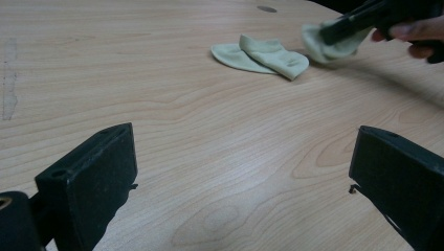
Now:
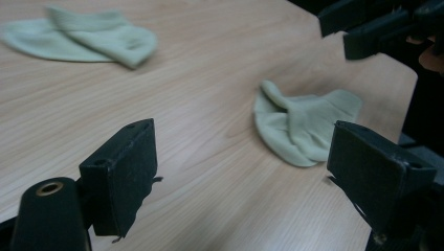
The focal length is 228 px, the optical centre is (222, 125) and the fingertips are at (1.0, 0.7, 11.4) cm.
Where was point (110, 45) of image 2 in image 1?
[275, 62]
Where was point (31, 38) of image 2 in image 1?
[227, 54]
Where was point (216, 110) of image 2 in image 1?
[359, 116]
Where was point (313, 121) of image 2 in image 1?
out of view
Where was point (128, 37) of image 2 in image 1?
[286, 58]
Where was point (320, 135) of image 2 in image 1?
out of view
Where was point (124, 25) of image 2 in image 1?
[281, 50]
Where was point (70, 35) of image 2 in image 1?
[250, 54]
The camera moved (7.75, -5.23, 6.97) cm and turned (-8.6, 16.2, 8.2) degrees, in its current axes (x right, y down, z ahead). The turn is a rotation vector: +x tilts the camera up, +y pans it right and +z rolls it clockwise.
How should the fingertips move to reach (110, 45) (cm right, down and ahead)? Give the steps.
In image 1: (275, 62)
Lens distortion: small
Without the rotation = (275, 62) rotated by (8.6, -16.2, -8.2) degrees = (198, 22)
Parallax in x = 198 − 110 = 88 px
Pixels from centre = 198 − 222 = -24 px
Depth = (focal length × move right − pixels from centre × move ahead) ÷ parallax = (228 × 7.75 − (-24) × 6.97) ÷ 88 = (1767 − (-167.28)) ÷ 88 = 1934.28 ÷ 88 = 22.0 cm
Right of the camera = (x − centre x) × depth ÷ focal length = (110 − 222) × 22.0 ÷ 228 = -10.8 cm
Down from the camera = (y − centre y) × depth ÷ focal length = (45 − 125) × 22.0 ÷ 228 = -7.7 cm
Offset = (right, down, depth) − fingertips = (-10.8, -7.7, 22.0) − (1.0, 0.7, 11.4) = (-11.8, -8.4, 10.6) cm
Would closing now pinch that exact spot? no
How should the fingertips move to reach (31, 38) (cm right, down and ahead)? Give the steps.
In image 1: (227, 54)
Lens distortion: small
Without the rotation = (227, 54) rotated by (8.6, -16.2, -8.2) degrees = (145, 15)
Parallax in x = 145 − 31 = 114 px
Pixels from centre = 145 − 222 = -77 px
Depth = (focal length × move right − pixels from centre × move ahead) ÷ parallax = (228 × 7.75 − (-77) × 6.97) ÷ 114 = (1767 − (-536.69)) ÷ 114 = 2303.69 ÷ 114 = 20.2 cm
Right of the camera ≈ -17.0 cm
Down from the camera ≈ -7.9 cm
Offset = (right, down, depth) − fingertips = (-17.0, -7.9, 20.2) − (1.0, 0.7, 11.4) = (-18.0, -8.6, 8.8) cm
Would closing now pinch that exact spot? no
